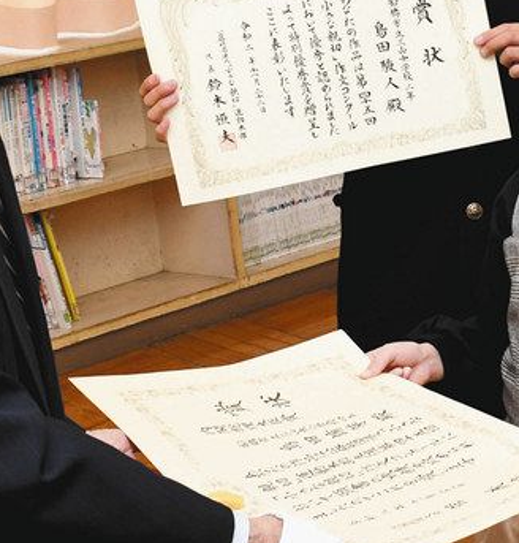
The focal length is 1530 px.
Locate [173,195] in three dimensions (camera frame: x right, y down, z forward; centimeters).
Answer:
(-25, -22, 452)

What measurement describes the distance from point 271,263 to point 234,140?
2429mm

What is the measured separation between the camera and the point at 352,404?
1610mm

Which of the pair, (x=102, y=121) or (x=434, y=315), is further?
(x=102, y=121)

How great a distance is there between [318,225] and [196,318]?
0.52 meters

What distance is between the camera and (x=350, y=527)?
1372 millimetres

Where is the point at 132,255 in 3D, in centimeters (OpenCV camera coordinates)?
(-38, -5, 454)

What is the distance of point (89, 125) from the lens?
4186 mm

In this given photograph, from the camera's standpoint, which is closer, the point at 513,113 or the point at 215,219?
the point at 513,113

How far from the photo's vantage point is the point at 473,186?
219cm

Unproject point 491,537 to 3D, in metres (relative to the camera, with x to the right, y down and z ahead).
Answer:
(0.29, 0.33, 1.91)

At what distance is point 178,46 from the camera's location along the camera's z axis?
7.12 ft

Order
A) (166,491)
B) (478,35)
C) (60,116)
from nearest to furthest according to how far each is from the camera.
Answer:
(166,491), (478,35), (60,116)

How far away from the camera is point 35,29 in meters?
4.06

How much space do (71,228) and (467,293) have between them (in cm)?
236

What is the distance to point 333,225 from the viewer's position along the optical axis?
15.6 ft

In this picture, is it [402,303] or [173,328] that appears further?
[173,328]

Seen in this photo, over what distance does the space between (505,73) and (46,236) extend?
217 centimetres

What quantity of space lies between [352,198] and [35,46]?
200 cm

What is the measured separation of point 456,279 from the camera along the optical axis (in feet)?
7.20

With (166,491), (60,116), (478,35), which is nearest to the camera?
(166,491)

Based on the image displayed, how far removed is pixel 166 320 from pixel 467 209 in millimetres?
2344

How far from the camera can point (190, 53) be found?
7.12ft
